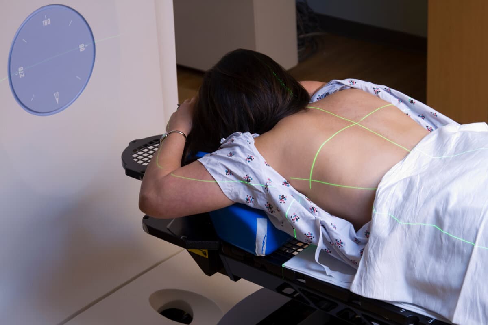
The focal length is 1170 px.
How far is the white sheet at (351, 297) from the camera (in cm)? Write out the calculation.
Edges: (283, 246), (423, 324)
True size ≈ 36.2 cm
Size in the image = √((423 - 283)² + (324 - 246)²) = 160 px
Depth = focal length · true size / size in the image = 1170 · 36.2 / 160 = 264.7 cm
